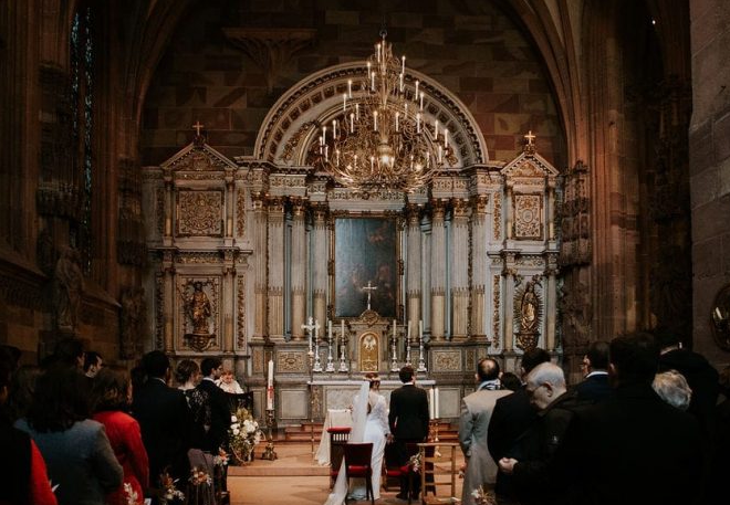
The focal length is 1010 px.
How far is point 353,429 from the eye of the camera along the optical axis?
12.6 m

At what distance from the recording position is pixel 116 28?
1976 centimetres

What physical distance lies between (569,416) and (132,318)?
50.1 ft

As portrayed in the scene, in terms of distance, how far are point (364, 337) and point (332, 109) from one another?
478 centimetres

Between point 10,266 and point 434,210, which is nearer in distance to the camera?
point 10,266

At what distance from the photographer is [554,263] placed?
21.0 metres

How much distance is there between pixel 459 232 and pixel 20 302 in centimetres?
1024

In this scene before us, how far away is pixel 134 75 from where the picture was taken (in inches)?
781

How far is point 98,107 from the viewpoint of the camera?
19.4 m

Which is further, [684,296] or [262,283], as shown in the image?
[262,283]

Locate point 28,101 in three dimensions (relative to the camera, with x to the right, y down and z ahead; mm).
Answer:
(-4679, -2106, 13896)

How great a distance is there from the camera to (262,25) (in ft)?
69.3

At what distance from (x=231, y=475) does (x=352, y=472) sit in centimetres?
421

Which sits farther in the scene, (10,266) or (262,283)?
(262,283)

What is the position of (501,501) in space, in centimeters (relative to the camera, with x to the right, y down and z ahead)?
(97, 177, 718)

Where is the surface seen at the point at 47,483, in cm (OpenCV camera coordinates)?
(-121, 88, 381)

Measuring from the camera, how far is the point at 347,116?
19410mm

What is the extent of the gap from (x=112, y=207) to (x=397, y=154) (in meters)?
6.51

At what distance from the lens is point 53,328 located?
45.8 ft

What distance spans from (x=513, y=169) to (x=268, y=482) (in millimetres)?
9321

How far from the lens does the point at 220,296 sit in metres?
20.6
